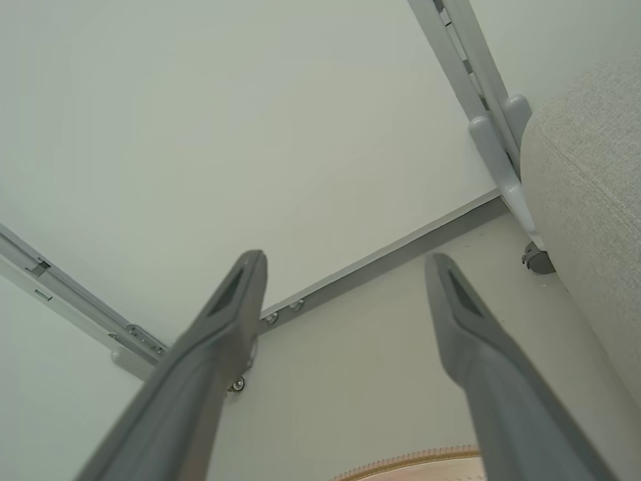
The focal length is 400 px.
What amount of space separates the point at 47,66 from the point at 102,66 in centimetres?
10.5

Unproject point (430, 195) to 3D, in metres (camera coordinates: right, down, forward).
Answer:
(0.236, -0.097, 0.837)

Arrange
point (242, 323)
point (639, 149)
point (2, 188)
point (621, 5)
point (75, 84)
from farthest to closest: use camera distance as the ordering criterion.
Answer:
point (2, 188) → point (75, 84) → point (621, 5) → point (639, 149) → point (242, 323)

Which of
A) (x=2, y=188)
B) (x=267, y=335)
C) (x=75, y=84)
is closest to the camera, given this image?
(x=75, y=84)

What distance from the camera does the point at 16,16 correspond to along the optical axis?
2.244ft

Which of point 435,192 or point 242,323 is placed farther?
point 435,192

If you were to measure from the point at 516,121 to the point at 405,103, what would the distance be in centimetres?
20.9

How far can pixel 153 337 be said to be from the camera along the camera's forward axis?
44.25 inches

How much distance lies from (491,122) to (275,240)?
20.36 inches

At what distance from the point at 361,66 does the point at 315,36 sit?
0.09m

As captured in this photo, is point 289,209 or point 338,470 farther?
point 289,209

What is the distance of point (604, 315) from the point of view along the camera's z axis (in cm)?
32.1

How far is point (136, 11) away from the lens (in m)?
0.68

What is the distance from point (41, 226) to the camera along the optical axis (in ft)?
3.06

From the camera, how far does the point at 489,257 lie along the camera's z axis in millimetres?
808

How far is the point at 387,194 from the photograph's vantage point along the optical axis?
0.84 meters

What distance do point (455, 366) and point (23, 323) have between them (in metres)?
1.01

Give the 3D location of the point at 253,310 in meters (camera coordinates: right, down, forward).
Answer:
(-0.016, 0.017, 0.097)

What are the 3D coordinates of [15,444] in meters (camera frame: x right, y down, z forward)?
(-0.577, 0.385, 0.716)

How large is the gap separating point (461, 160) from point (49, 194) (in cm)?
88.8

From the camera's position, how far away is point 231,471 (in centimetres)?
81.9

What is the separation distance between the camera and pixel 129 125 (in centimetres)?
78.9

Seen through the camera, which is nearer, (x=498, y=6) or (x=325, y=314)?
(x=498, y=6)
